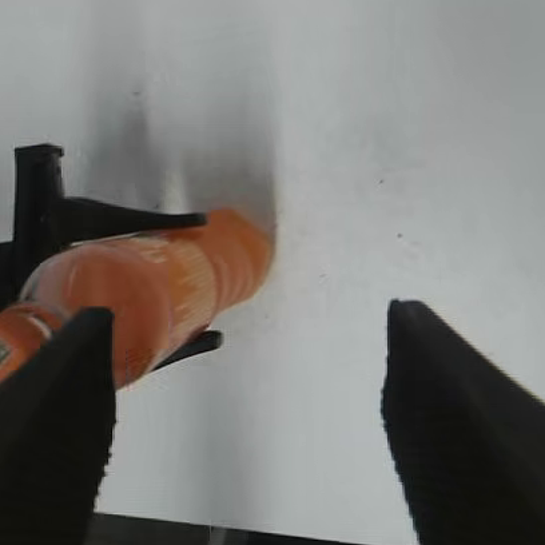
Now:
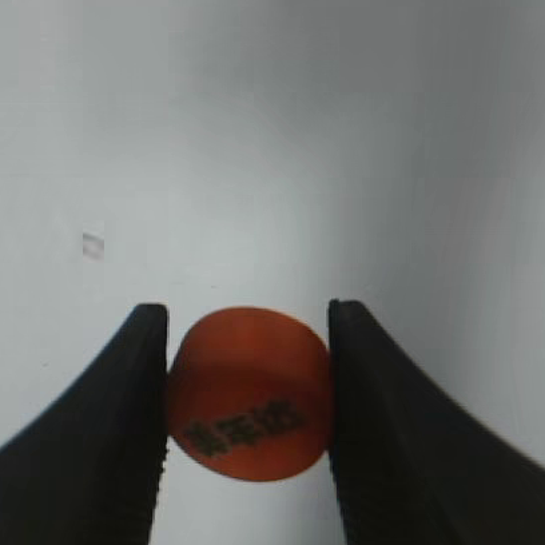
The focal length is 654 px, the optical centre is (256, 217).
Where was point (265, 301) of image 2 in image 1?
out of view
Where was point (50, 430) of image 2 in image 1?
on the gripper
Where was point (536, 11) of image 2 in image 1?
out of view
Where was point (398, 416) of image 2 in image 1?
on the gripper
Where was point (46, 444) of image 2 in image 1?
on the gripper
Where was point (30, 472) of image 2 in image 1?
on the gripper
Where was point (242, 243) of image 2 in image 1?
out of view
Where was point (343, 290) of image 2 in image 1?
out of view
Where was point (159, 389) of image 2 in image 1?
on the gripper
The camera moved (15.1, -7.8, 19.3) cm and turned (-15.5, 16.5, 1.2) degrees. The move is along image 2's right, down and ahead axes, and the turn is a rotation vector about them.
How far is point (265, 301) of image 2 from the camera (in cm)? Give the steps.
In image 1: out of view, so can't triangulate
Depth ~ 21.5 cm
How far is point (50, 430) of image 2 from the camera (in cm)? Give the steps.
In image 1: it moves with the camera, so can't triangulate
Depth ~ 7.9 cm
